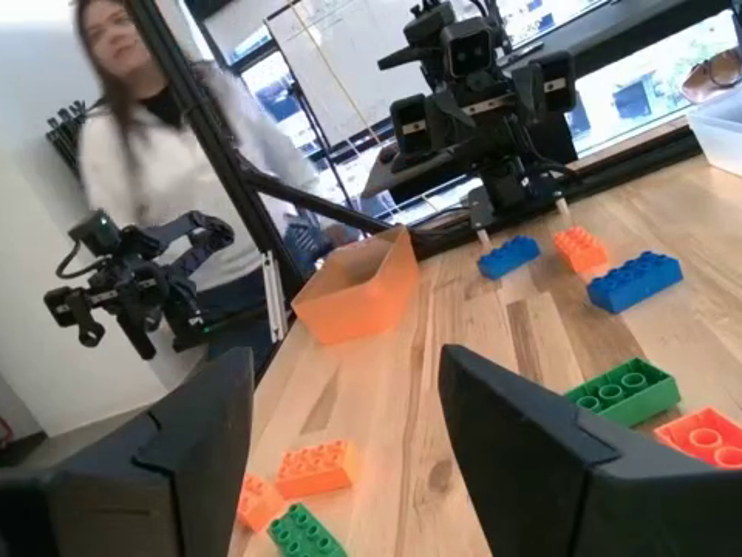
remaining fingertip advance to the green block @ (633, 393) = 17.0 cm
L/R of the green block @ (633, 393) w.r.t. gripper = right
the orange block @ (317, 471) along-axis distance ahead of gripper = 22.0 cm
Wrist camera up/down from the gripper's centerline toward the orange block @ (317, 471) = down
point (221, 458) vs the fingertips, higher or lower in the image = lower
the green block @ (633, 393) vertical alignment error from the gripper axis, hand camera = down by 12.0 cm
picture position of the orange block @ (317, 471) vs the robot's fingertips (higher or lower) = lower
